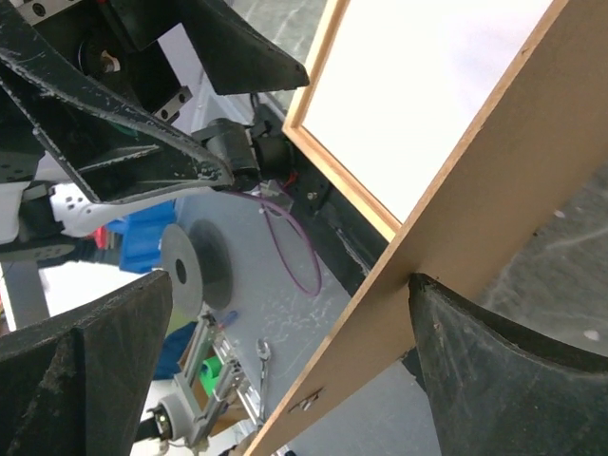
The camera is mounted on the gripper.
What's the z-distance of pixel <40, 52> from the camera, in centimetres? 17.7 centimetres
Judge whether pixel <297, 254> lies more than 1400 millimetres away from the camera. no
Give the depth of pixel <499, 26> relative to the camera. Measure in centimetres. 36.5 centimetres
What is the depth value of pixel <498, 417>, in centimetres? 7.9 centimetres
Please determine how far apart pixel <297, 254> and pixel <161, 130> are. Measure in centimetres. 46.6 centimetres
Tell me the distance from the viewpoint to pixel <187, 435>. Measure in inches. 40.9 inches
